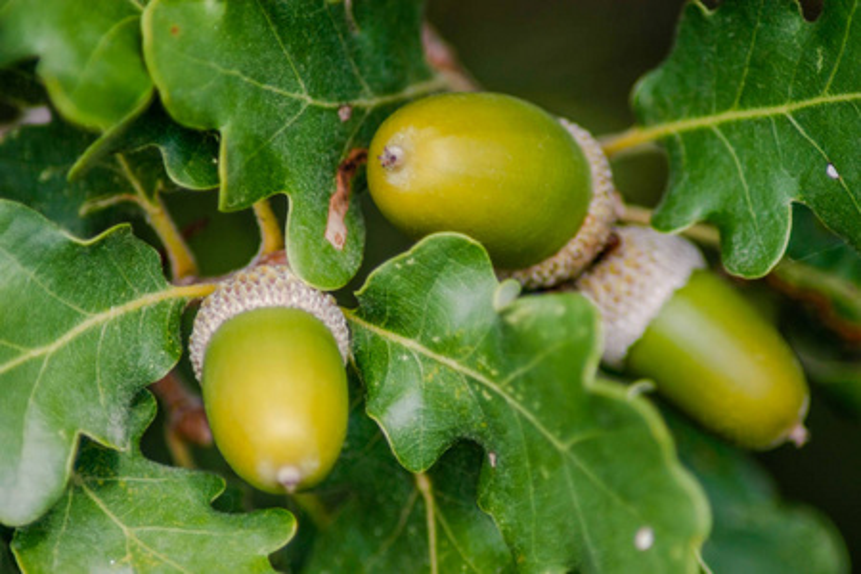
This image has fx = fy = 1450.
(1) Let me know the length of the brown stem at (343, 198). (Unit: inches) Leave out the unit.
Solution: 0.4
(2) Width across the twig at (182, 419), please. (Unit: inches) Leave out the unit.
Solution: 0.2
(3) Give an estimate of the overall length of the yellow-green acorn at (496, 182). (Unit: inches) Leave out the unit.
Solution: 1.0
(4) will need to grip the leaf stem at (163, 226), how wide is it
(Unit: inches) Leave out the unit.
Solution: 0.1
